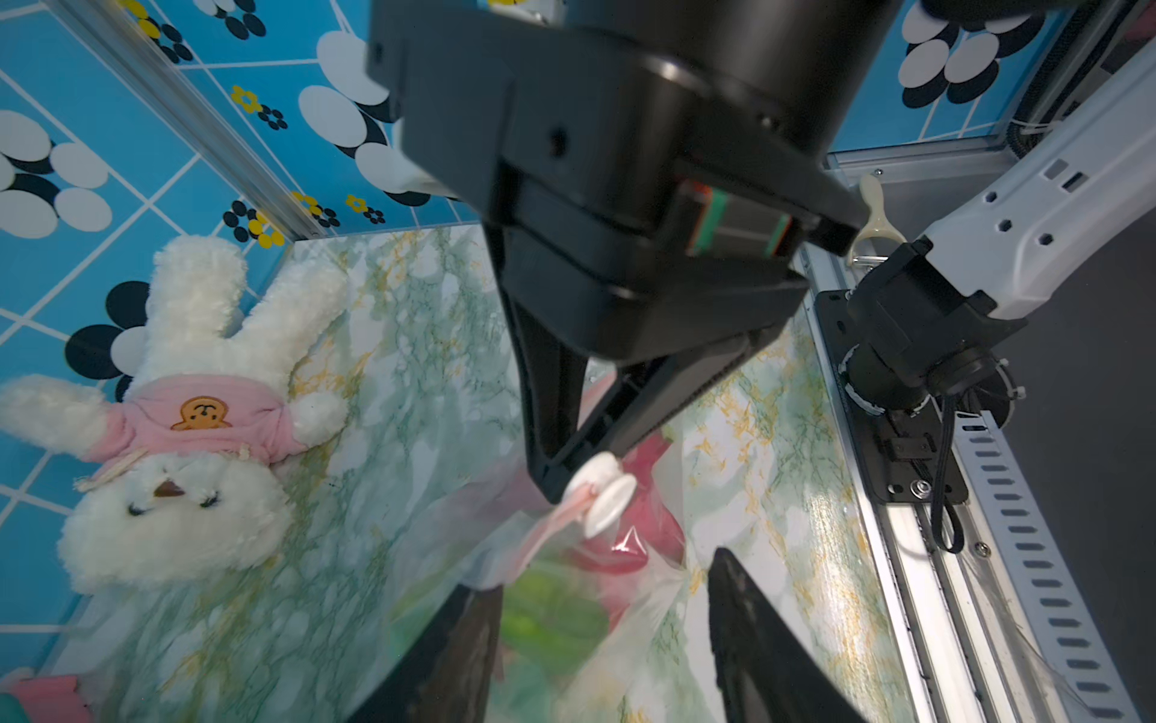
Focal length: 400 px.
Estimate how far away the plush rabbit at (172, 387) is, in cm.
34.9
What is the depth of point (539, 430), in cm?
11.5
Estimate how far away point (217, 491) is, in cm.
34.2
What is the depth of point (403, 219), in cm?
64.9
